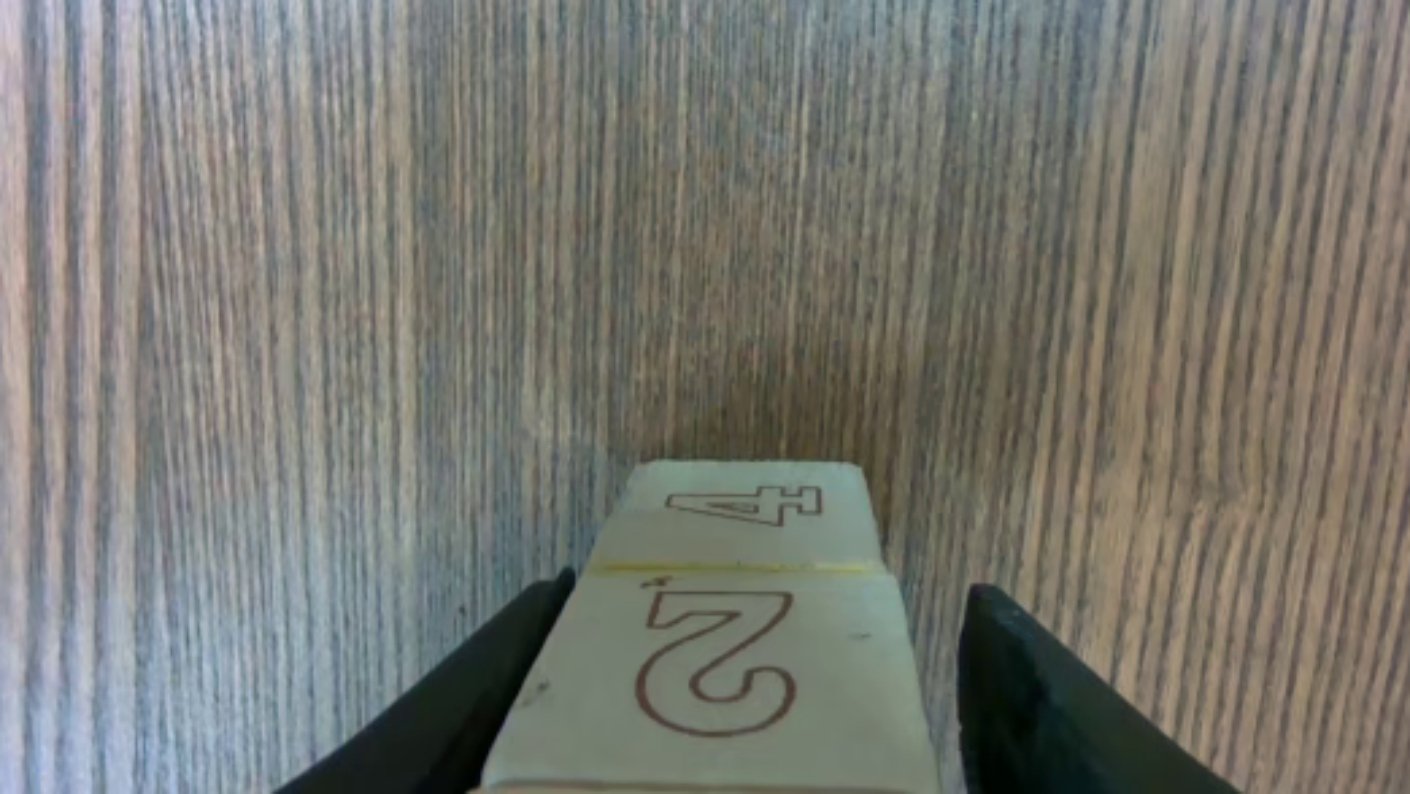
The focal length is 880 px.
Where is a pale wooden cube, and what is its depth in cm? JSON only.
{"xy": [717, 681], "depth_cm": 6.4}
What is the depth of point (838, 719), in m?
0.060
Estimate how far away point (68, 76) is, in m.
0.111
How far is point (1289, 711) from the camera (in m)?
0.119
